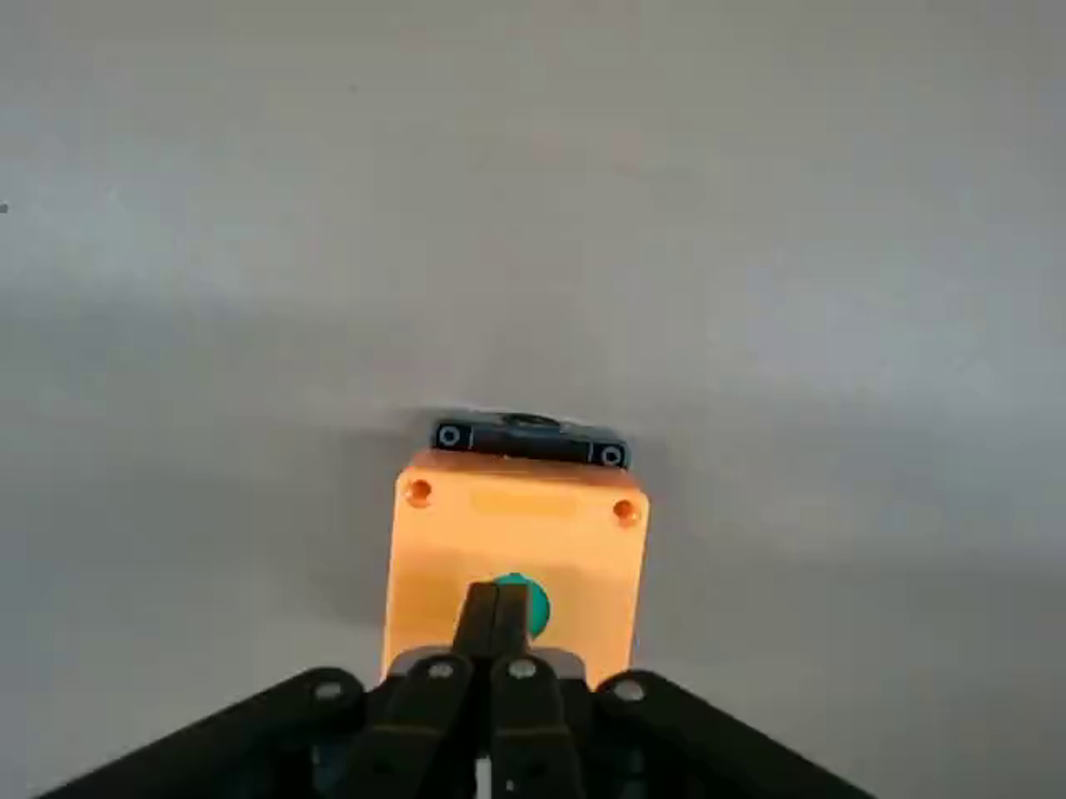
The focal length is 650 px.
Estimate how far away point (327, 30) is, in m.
0.237
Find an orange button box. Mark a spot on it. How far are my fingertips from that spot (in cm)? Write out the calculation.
Where the fingertips would meet: pixel (501, 618), depth ≈ 15.6 cm
Orange button box: pixel (452, 540), depth ≈ 17.3 cm
Forward = object depth - fingertip depth = 17.3 - 15.6 = 1.7 cm
Right of the fingertips ≈ -1.4 cm
Down from the fingertips ≈ -1.6 cm
Straight-line distance = sqrt(forward^2 + right^2 + down^2) = sqrt(1.7^2 + (-1.4)^2 + (-1.6)^2) = 2.7 cm
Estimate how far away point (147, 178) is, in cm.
24.0
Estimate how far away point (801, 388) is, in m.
0.257
